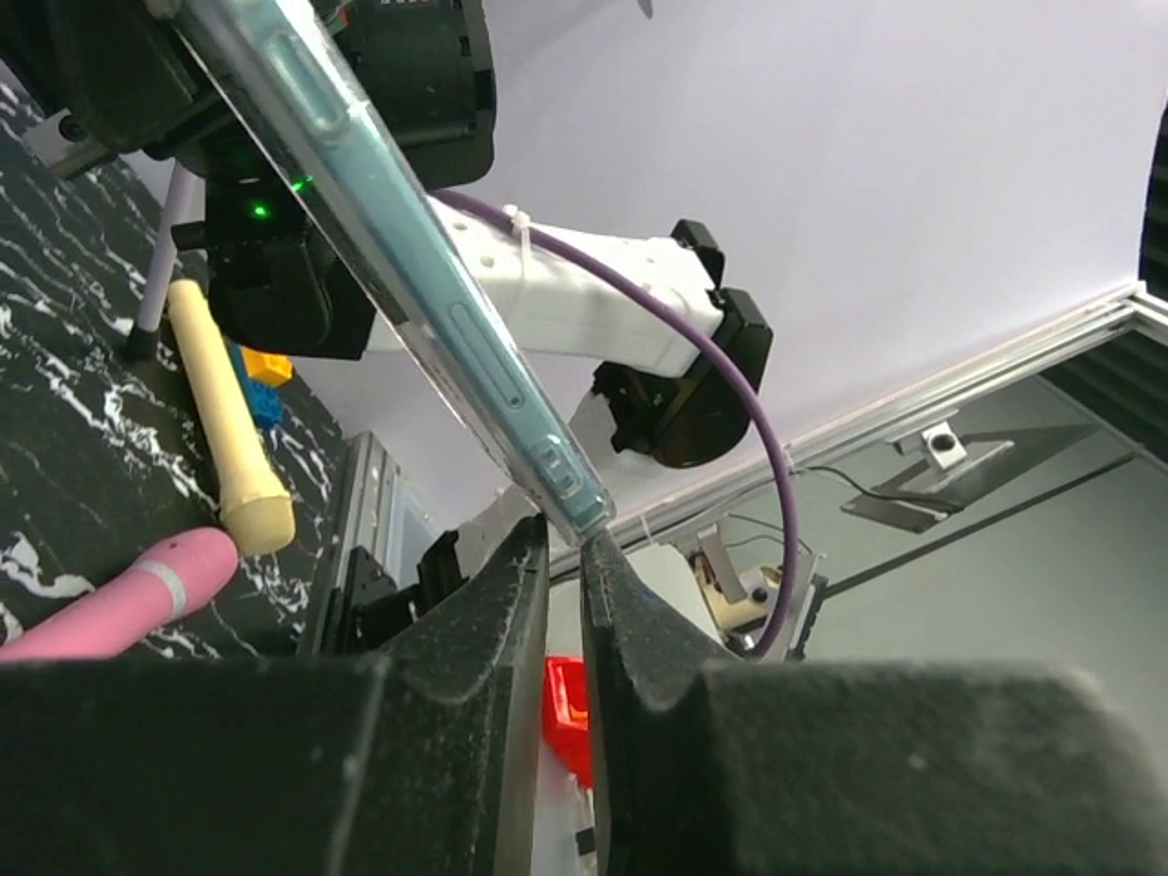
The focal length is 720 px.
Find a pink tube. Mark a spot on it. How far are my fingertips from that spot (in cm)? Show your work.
Where the fingertips would meet: pixel (561, 531), depth: about 14.9 cm
Pink tube: pixel (188, 566), depth: about 40.4 cm
Ahead = object depth - fingertip depth = 40.4 - 14.9 = 25.5 cm
Right of the fingertips: about -21.6 cm
Down from the fingertips: about 5.2 cm
Distance = sqrt(ahead^2 + right^2 + down^2) = sqrt(25.5^2 + (-21.6)^2 + 5.2^2) = 33.8 cm
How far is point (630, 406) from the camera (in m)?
0.460
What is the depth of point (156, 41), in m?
0.132
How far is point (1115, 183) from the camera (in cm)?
80.2
